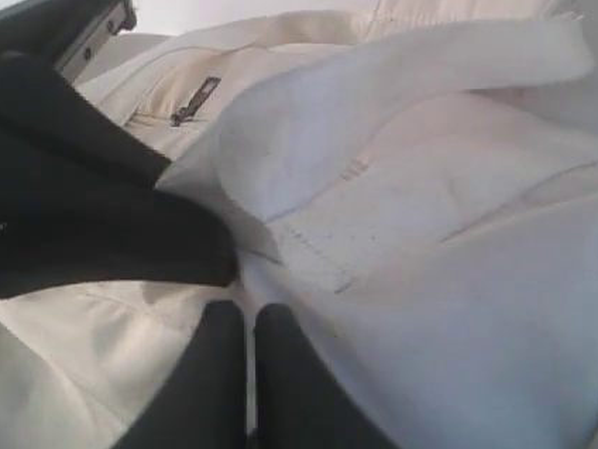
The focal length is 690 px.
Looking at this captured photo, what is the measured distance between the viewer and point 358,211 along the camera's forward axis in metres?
0.21

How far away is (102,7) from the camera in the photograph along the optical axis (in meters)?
0.23

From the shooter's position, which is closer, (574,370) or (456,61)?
(574,370)

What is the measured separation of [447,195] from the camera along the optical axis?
21.2 centimetres

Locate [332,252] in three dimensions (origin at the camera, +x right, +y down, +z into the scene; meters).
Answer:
(0.009, 0.008, 0.195)

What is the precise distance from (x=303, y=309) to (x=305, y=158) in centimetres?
3.5

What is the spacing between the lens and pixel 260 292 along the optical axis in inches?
6.53

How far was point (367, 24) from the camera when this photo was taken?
0.35m

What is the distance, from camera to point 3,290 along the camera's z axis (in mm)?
180

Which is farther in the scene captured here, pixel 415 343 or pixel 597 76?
pixel 597 76

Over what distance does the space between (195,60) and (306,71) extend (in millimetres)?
215

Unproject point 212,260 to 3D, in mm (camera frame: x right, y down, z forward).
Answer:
(-21, 9, 167)

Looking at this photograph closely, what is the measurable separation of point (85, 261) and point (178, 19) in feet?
1.26

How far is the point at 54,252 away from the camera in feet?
0.56

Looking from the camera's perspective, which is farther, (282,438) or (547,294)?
(547,294)

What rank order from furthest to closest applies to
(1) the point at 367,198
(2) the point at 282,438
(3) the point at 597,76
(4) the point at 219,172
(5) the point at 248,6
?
(5) the point at 248,6 → (3) the point at 597,76 → (1) the point at 367,198 → (4) the point at 219,172 → (2) the point at 282,438

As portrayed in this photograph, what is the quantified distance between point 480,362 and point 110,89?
0.28m

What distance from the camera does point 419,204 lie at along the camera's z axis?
0.21 m

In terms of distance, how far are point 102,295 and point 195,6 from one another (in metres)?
0.30

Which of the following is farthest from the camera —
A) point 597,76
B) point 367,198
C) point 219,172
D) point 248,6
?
point 248,6

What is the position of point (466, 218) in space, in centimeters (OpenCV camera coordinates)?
(4.8, -0.2, 20.4)

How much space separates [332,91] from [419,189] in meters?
0.06

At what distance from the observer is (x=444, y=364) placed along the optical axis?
0.15 metres
